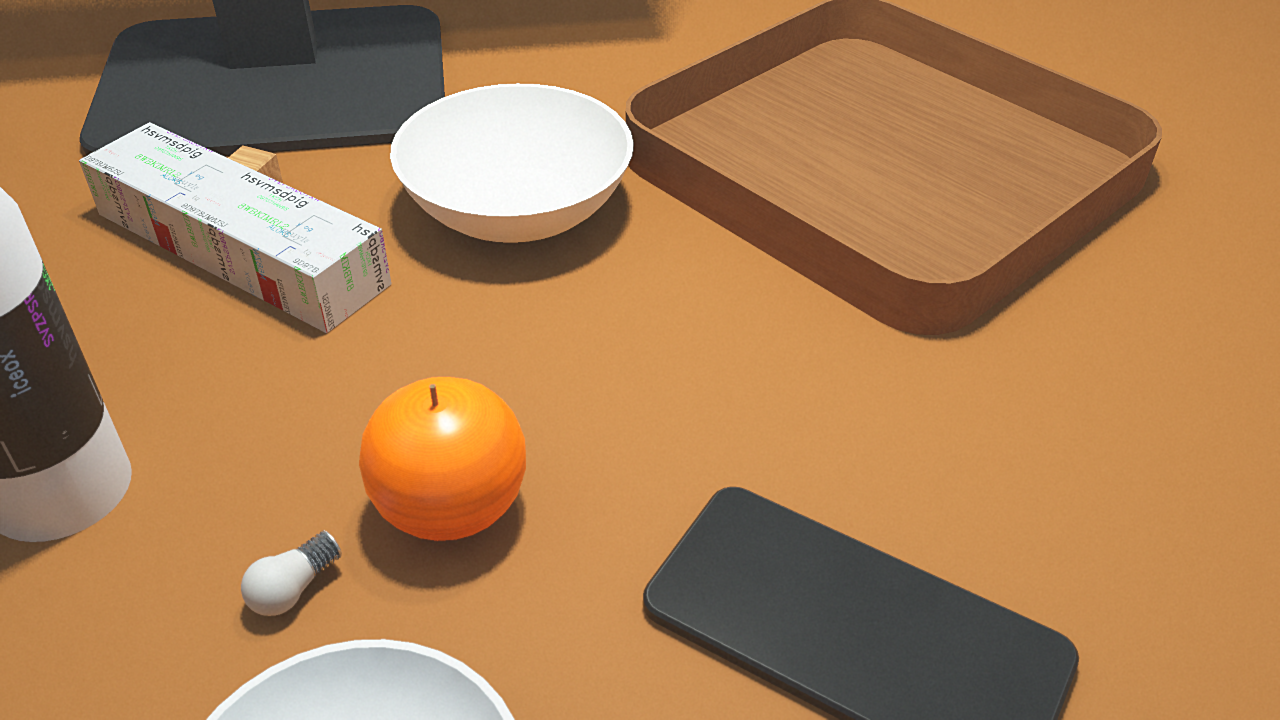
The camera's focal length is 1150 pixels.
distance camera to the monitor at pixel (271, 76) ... 748 mm.
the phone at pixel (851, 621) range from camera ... 449 mm.
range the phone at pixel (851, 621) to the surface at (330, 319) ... 297 mm.
